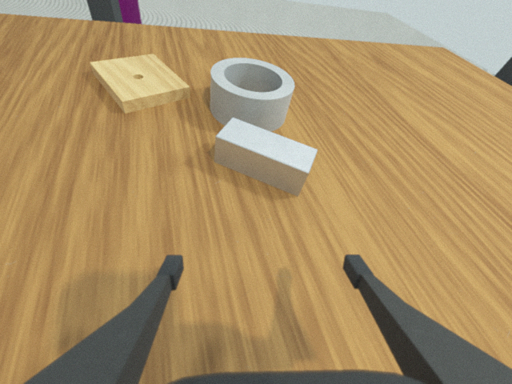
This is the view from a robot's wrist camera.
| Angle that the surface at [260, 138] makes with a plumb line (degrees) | 90 deg |
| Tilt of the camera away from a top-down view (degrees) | 41 deg |
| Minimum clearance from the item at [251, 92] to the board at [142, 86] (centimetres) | 3.0 cm |
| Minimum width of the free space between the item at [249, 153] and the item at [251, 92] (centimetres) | 2.7 cm |
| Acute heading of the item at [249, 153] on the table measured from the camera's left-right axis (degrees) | 22 deg |
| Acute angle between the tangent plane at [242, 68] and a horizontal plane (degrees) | 90 deg |
